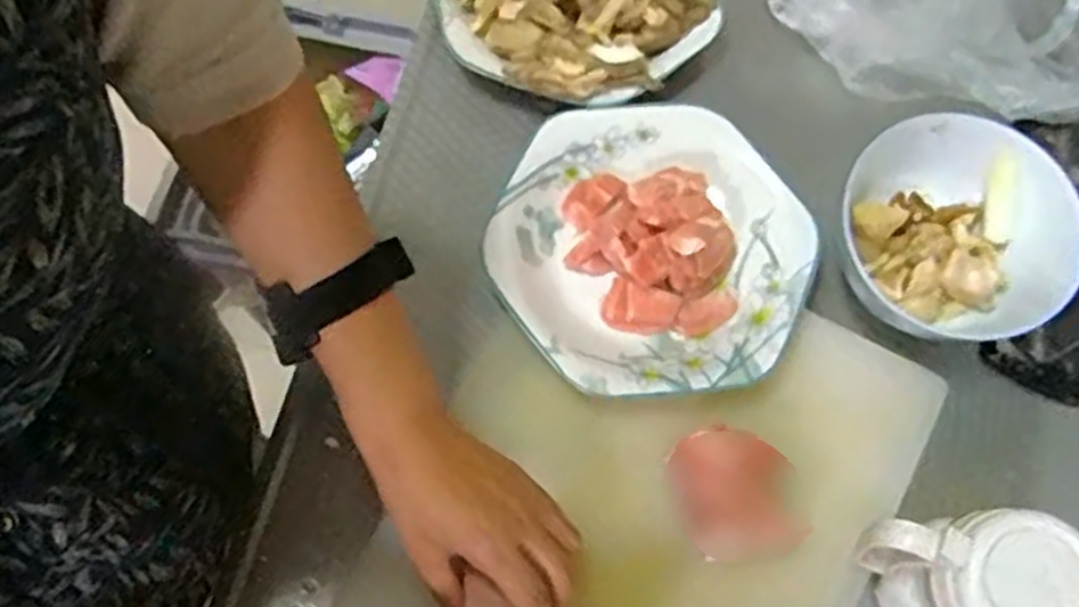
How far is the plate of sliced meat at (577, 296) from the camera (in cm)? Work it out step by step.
Edge pixels: (482, 247), (819, 247)
Physical size: about 21.6 cm
Size in pixels = 819 - 482 = 337 px
Focal length: about 890 px
Depth = focal length * physical size / size in pixels = 890 * 21.6 / 337 = 57.0 cm
